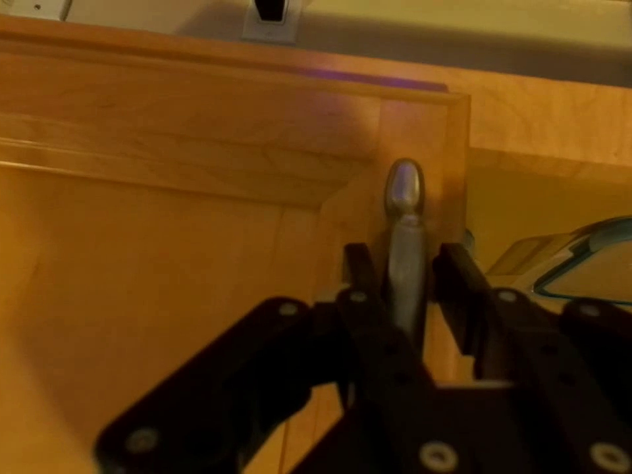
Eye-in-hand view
Question: dist pixel column 100, row 380 to pixel column 528, row 207? I need it in mm. No need to be exact.
Answer: Approx. 225 mm

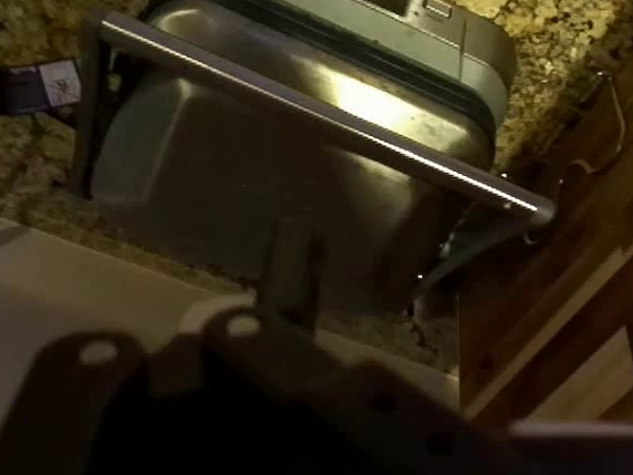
Question: dist pixel column 439, row 165 to pixel column 436, row 454? I need it in mm. No need to be exact.
Answer: Approx. 461 mm

